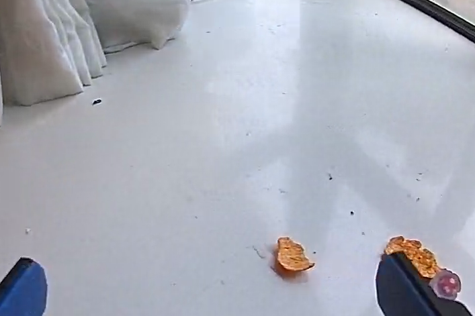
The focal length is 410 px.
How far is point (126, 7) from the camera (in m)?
0.586
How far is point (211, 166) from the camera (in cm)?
45.0
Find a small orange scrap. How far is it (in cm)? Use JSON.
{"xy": [293, 261], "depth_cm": 35.3}
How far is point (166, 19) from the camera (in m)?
0.619
